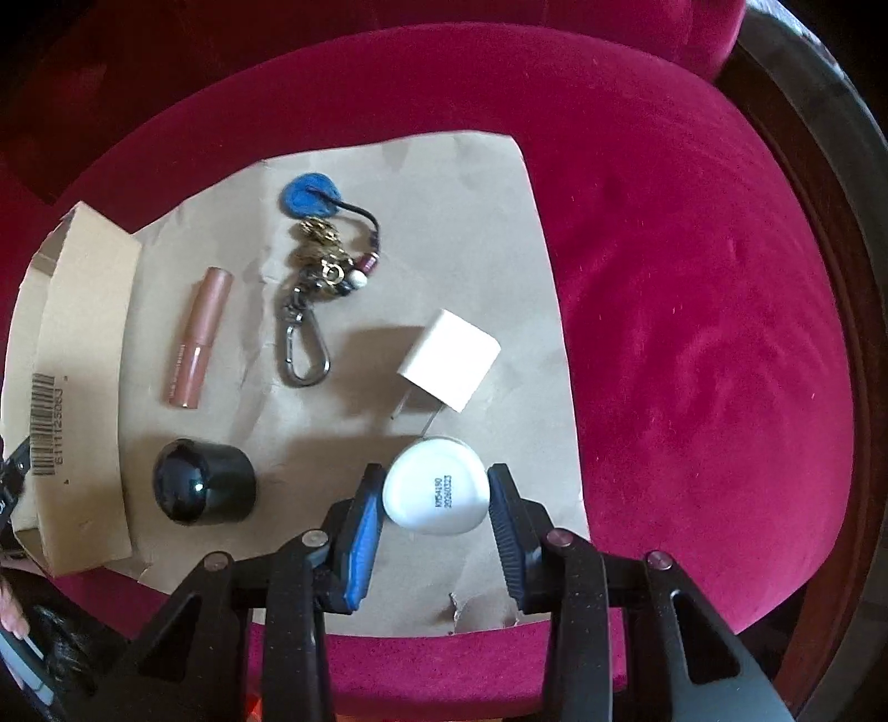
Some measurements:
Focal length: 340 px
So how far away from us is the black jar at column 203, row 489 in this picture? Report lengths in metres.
I'd say 0.106 m.
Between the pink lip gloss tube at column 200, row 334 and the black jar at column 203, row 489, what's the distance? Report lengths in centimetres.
Approximately 7.6 cm.
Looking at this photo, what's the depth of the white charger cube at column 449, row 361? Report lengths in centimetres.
Approximately 11.8 cm.
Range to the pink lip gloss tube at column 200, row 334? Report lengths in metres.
It's about 0.135 m away.
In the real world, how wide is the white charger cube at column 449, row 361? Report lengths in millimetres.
Somewhere near 27 mm.
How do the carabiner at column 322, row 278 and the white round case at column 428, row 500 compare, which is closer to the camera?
Going with the white round case.
